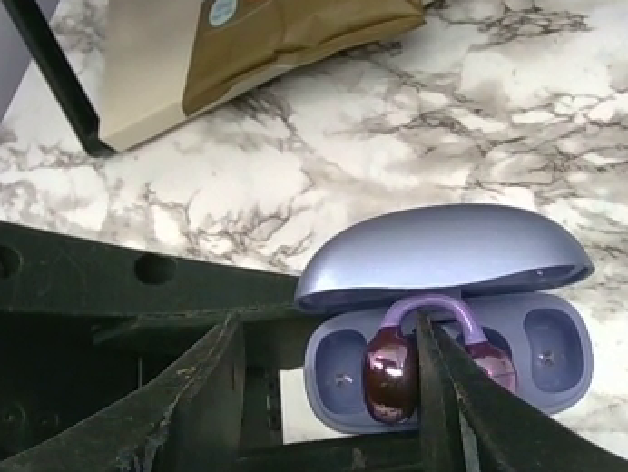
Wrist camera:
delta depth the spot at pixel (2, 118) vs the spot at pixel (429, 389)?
62.4 cm
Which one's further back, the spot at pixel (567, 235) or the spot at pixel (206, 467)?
the spot at pixel (567, 235)
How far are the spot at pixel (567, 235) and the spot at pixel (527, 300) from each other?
1.9 cm
